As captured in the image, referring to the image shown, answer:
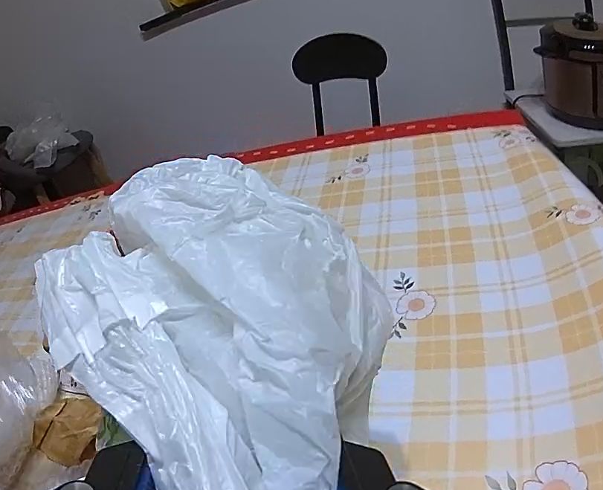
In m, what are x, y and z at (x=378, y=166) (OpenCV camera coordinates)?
(0.090, -0.090, 0.517)

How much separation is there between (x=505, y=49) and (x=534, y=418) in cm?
133.1

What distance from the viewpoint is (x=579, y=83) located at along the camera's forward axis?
0.94 metres

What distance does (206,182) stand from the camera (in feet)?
0.45

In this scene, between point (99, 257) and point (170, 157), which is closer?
point (99, 257)

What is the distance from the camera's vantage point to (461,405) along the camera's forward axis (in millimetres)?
262

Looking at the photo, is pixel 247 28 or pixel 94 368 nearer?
pixel 94 368

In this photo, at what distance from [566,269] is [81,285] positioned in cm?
32.2

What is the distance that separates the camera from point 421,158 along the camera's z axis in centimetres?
50.5

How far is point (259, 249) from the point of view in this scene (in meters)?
0.11

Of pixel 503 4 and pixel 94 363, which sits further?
pixel 503 4

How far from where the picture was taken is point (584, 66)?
901 mm

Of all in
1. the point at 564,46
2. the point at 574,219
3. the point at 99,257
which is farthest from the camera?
the point at 564,46

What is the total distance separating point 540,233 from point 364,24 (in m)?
1.09

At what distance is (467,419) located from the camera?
0.828 feet

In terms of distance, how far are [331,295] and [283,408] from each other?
3.5 cm

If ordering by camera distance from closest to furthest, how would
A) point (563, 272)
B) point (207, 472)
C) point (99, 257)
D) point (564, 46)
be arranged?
1. point (207, 472)
2. point (99, 257)
3. point (563, 272)
4. point (564, 46)

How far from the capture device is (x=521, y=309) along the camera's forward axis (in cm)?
30.2

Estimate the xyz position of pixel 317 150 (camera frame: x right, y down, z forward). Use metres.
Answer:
(0.023, -0.125, 0.598)

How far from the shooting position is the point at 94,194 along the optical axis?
0.74m

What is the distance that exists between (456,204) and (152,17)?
1.18 meters

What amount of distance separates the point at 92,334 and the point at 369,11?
1.34 metres

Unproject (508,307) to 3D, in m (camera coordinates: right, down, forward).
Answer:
(0.152, 0.042, 0.309)
